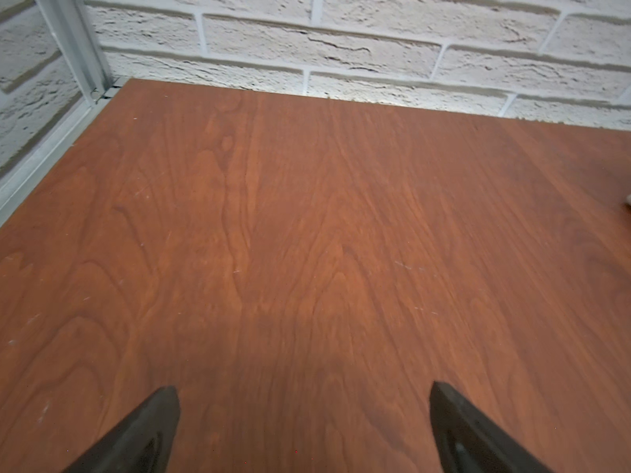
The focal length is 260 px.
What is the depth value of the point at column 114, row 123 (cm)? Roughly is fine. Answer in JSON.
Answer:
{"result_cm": 29}
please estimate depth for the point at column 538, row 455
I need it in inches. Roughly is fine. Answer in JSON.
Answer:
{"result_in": 6}
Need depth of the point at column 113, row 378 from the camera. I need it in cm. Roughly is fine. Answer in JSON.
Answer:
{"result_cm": 14}
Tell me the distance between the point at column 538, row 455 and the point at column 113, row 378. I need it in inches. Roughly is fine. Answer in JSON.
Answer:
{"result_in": 9}
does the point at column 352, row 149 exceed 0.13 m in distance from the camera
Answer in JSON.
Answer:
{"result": true}
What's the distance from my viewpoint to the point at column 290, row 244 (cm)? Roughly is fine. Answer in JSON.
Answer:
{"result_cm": 22}
